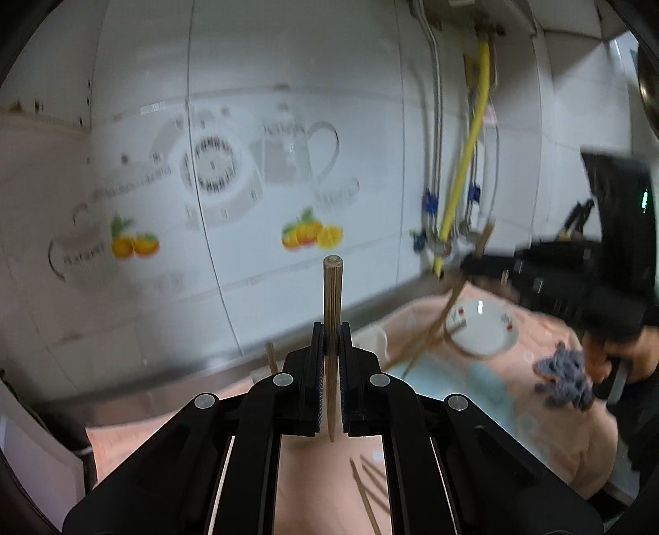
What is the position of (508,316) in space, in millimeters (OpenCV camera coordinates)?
(426, 122, 496)

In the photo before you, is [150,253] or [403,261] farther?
[403,261]

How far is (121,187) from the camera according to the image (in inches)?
7.86

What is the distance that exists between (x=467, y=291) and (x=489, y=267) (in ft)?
1.61

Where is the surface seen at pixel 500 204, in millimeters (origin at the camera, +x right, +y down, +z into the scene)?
(438, -159, 541)

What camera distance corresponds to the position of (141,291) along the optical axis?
10.03 inches

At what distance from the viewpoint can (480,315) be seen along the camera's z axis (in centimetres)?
53.9

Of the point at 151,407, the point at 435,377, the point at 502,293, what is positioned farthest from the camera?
the point at 502,293

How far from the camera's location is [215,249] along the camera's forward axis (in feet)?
0.97

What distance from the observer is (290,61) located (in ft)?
0.79

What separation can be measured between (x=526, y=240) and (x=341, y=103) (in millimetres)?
552

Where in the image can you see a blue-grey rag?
[564,379]

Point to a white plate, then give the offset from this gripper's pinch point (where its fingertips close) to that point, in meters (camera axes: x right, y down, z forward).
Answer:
[482, 329], offset (0.354, 0.116, 0.379)

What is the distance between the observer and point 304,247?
365 millimetres

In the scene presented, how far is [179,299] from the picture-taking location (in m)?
0.29

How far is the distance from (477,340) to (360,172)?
0.44 meters

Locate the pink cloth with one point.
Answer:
[313, 494]

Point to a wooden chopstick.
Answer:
(333,288)

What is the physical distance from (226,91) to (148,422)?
506 mm

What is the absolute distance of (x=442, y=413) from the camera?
0.208 ft

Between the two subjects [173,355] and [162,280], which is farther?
[173,355]
